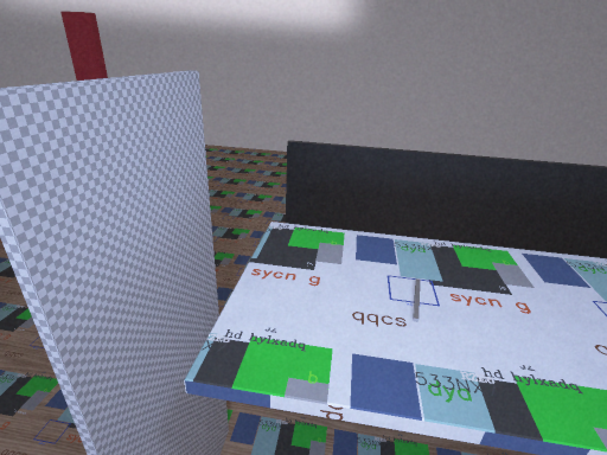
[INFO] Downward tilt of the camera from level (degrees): 27
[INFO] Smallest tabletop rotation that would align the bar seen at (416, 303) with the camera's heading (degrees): 17
